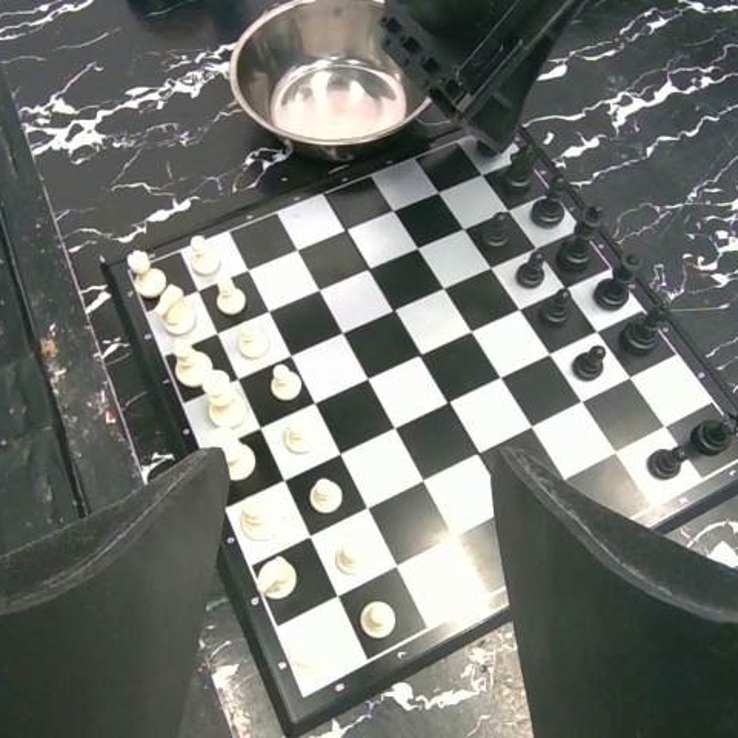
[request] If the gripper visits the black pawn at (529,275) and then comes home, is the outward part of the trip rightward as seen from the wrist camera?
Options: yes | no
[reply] yes
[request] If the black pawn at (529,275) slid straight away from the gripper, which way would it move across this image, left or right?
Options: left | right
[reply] right
